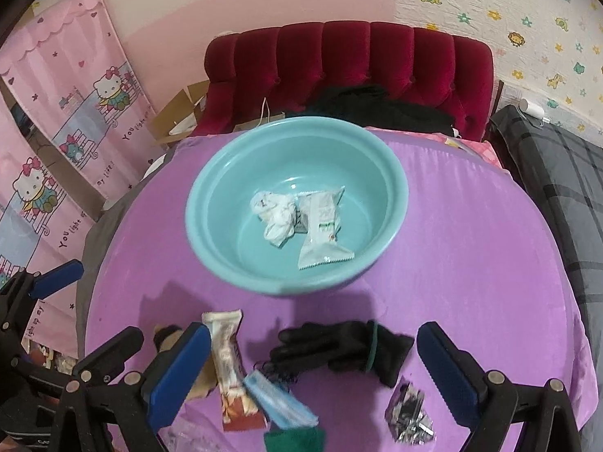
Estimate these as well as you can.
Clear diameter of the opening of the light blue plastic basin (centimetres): 25.3
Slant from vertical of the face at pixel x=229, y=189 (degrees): 21
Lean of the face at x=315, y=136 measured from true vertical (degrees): 31
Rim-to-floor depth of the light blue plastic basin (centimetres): 9.5
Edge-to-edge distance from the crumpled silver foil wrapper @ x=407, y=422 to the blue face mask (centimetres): 7.6
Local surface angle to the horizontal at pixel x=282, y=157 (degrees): 64
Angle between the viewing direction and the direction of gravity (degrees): 35
